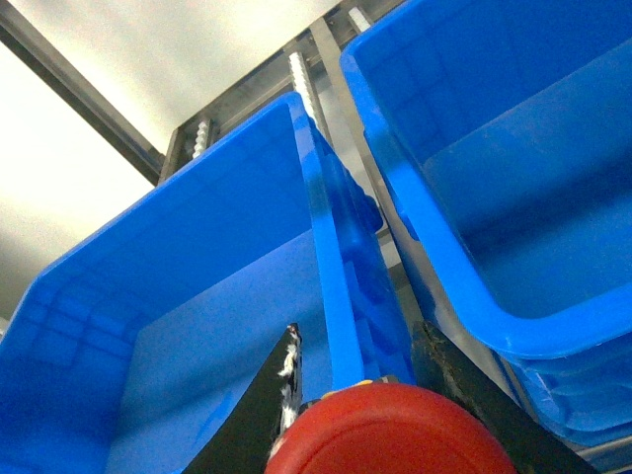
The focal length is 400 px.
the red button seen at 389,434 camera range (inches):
2
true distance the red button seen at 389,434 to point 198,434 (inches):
16
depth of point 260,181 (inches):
17
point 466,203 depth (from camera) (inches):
15
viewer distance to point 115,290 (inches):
20
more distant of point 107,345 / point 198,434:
point 107,345
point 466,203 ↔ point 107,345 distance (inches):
19
